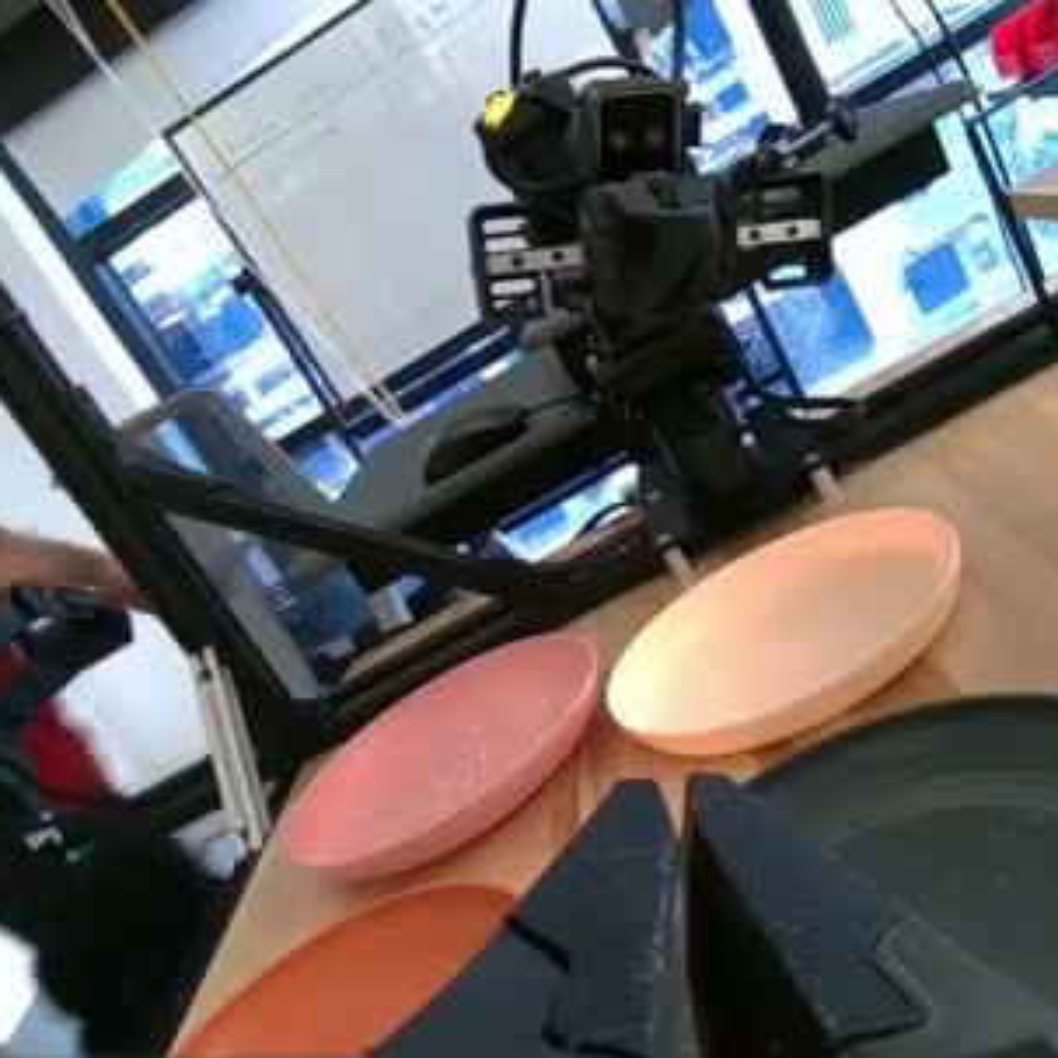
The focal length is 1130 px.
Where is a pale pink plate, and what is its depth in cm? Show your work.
Location: (466, 745)
Edge pixels: (296, 864), (596, 664)
Size in the image = √((596 - 296)² + (864 - 664)²) = 361 px
Real size ≈ 20.1 cm
Depth = focal length · real size / size in the image = 1130 · 20.1 / 361 = 62.9 cm
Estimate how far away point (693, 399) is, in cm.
72.8
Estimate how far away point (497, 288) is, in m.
0.557
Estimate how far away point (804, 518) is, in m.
0.705
